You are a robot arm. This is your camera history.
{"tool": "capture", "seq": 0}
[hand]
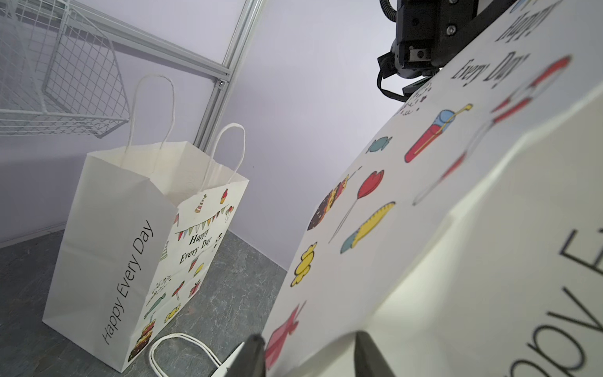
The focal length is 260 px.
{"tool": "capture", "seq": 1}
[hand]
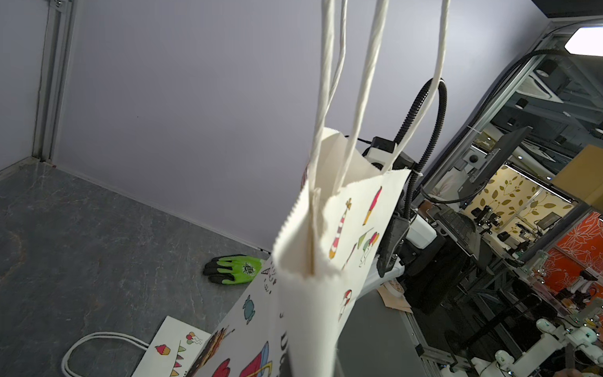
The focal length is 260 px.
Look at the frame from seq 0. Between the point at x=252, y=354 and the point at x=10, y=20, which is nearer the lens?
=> the point at x=252, y=354
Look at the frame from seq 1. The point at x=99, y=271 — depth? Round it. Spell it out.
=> fifty-four centimetres
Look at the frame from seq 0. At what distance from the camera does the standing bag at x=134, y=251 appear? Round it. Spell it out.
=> thirty-five centimetres
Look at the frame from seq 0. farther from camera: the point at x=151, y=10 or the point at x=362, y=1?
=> the point at x=362, y=1
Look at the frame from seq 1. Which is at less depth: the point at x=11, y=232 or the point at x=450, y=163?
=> the point at x=11, y=232
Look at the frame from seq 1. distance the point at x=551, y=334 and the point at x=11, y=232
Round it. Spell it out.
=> one hundred forty-three centimetres
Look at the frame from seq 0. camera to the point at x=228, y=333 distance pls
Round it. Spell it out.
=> fifty-two centimetres
